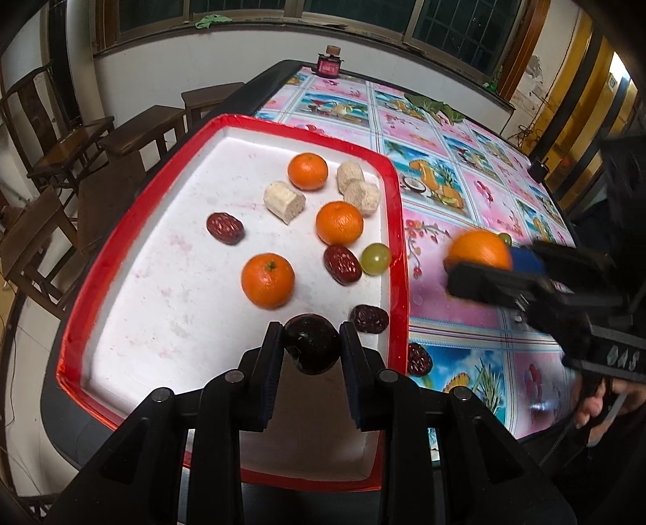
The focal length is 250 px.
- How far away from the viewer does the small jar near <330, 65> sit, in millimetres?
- Approx. 459 millimetres.
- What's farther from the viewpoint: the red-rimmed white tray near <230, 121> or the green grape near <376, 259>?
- The red-rimmed white tray.
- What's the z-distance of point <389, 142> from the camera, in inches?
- Approx. 13.1 inches.
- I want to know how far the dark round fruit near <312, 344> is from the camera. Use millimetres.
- Approx. 106 millimetres.
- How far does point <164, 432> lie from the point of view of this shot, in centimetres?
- Approx. 4.7 centimetres.
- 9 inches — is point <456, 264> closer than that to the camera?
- Yes.
